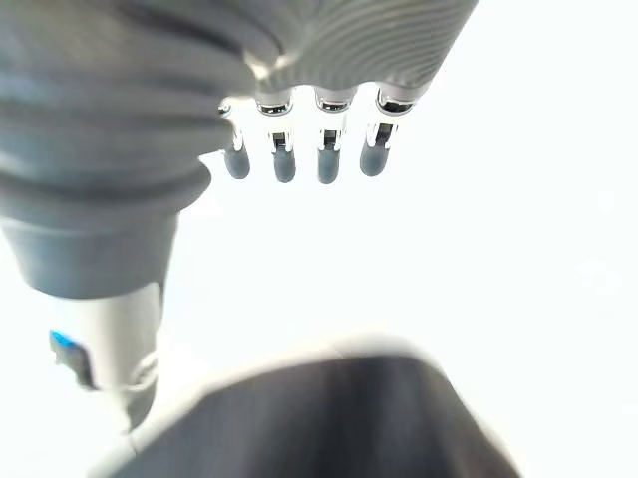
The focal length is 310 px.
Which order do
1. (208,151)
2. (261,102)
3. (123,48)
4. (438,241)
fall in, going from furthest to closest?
1. (438,241)
2. (261,102)
3. (208,151)
4. (123,48)

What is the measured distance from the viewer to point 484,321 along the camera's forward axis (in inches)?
19.44

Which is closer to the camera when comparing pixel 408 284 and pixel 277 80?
pixel 277 80

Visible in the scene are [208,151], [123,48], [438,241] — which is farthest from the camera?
[438,241]

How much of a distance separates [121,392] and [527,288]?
1.820ft

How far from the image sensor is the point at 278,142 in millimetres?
187

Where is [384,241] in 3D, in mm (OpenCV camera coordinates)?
(132, -20, 514)

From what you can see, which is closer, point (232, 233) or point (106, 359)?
point (106, 359)

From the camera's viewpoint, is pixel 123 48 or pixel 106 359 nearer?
pixel 123 48

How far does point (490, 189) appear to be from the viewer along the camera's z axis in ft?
1.581

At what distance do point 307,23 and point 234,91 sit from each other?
2.0cm

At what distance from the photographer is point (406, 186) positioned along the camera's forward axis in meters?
0.504

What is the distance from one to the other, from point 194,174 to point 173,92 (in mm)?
17

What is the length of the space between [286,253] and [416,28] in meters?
0.480

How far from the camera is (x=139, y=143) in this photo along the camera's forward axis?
5.0 centimetres

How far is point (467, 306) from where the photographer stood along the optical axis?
501mm

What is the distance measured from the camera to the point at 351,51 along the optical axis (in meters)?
0.069

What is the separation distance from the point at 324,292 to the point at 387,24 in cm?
48.3

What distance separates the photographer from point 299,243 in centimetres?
53.5

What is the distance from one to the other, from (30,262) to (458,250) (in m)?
0.533

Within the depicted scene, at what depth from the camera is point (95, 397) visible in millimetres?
72

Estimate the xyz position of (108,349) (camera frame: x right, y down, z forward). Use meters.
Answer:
(-0.043, 0.021, 0.069)

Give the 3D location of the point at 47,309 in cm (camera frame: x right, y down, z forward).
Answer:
(-4.9, 1.1, 6.0)
